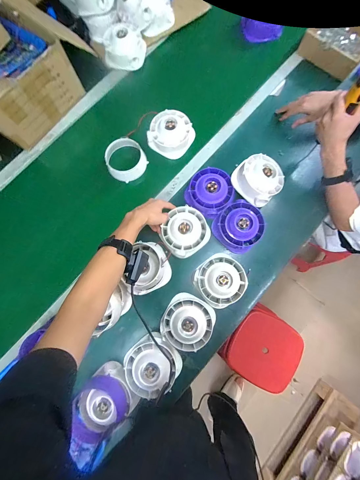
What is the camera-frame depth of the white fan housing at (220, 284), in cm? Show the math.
Edge pixels: (206, 259), (235, 302)
Real size across the view ≈ 14.6 cm
Size in the image = sqrt((235 - 206)^2 + (302 - 259)^2) = 52 px
Focal length ≈ 210 px
Depth = focal length * real size / size in the image = 210 * 14.6 / 52 = 59.0 cm
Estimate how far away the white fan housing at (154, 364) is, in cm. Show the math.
Edge pixels: (172, 347), (130, 389)
Real size across the view ≈ 15.8 cm
Size in the image = sqrt((172 - 130)^2 + (389 - 347)^2) = 59 px
Depth = focal length * real size / size in the image = 210 * 15.8 / 59 = 56.2 cm
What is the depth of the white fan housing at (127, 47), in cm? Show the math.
Edge pixels: (124, 23), (124, 70)
Real size across the view ≈ 16.4 cm
Size in the image = 70 - 23 = 47 px
Depth = focal length * real size / size in the image = 210 * 16.4 / 47 = 73.3 cm
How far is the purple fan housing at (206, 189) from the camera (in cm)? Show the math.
Edge pixels: (224, 171), (197, 210)
Real size across the view ≈ 14.0 cm
Size in the image = sqrt((224 - 197)^2 + (210 - 171)^2) = 47 px
Depth = focal length * real size / size in the image = 210 * 14.0 / 47 = 62.6 cm
